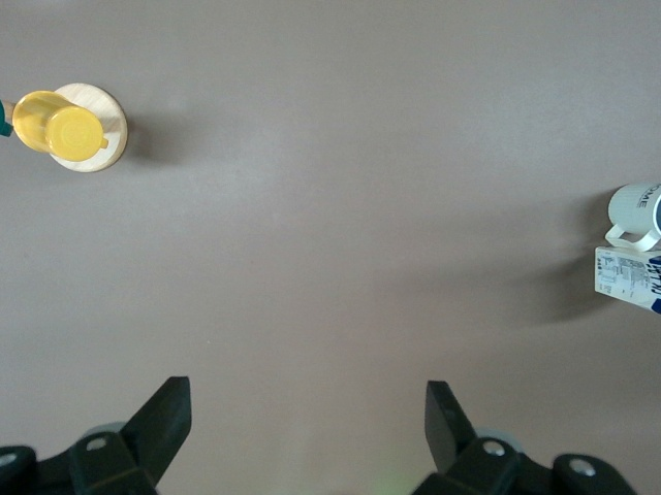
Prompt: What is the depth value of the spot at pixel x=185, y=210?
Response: The spot at pixel x=185, y=210 sits about 625mm away.

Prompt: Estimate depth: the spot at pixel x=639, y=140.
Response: I'd estimate 594mm.

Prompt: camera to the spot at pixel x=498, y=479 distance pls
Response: 92mm.

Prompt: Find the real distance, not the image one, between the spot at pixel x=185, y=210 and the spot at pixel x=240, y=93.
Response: Somewhere around 198mm.

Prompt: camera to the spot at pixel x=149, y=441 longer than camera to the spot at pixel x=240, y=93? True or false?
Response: False

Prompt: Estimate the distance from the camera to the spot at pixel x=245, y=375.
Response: I'd estimate 666mm.

